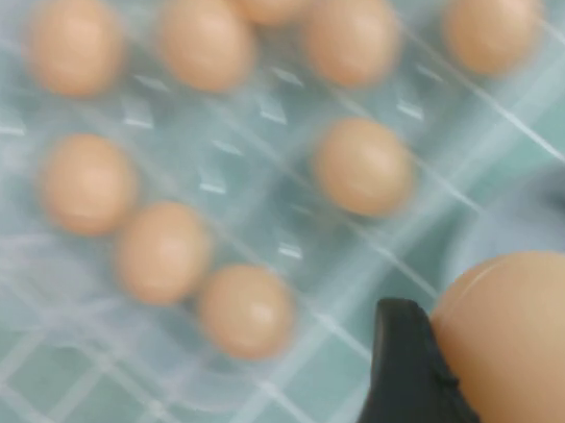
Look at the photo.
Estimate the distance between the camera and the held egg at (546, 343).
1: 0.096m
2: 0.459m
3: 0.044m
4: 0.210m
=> 1: 0.096m
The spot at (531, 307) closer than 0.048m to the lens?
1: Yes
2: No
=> 2: No
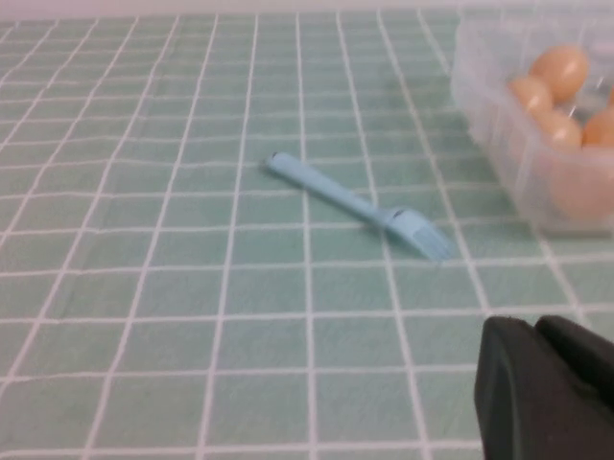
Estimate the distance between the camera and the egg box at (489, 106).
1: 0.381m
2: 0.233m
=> 1: 0.381m
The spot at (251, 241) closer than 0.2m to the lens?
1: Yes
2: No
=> 2: No
